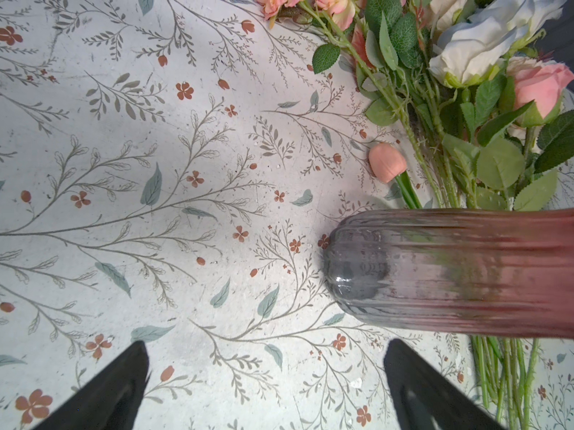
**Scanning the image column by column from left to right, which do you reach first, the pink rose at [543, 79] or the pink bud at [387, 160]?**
the pink bud

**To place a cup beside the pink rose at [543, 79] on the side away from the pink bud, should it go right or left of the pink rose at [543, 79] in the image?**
right

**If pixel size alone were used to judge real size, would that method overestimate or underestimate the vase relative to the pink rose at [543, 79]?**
overestimate

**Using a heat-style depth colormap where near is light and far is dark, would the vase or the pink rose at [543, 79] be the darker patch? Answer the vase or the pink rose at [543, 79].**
the pink rose

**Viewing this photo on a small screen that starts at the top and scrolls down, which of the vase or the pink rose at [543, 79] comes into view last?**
the vase

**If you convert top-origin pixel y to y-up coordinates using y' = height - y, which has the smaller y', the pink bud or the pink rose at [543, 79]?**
the pink bud

